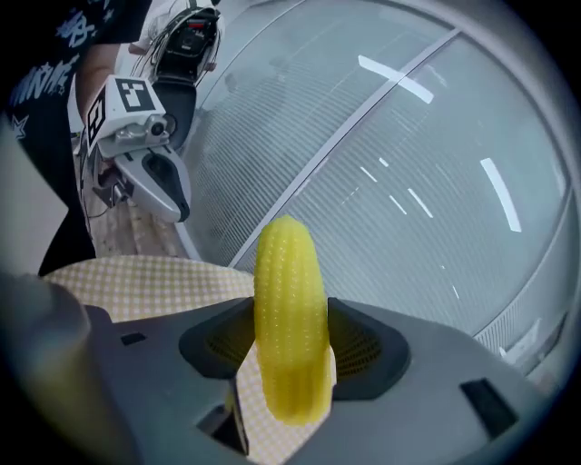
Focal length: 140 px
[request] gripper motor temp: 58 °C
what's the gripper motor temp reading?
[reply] 58 °C
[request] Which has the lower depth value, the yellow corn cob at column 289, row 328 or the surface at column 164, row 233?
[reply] the yellow corn cob at column 289, row 328
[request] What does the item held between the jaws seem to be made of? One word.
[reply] Plastic
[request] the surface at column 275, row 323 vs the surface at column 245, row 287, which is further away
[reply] the surface at column 245, row 287
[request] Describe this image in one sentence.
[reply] A gripper holds a yellow toy-like corn cob upright between its two fingers above a checkered cloth, with a person in a dark printed shirt and another marker-tagged gripper device at the upper left.
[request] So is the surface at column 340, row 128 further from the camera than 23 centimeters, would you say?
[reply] yes
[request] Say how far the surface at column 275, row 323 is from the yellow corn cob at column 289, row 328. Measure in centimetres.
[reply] 0.8 centimeters
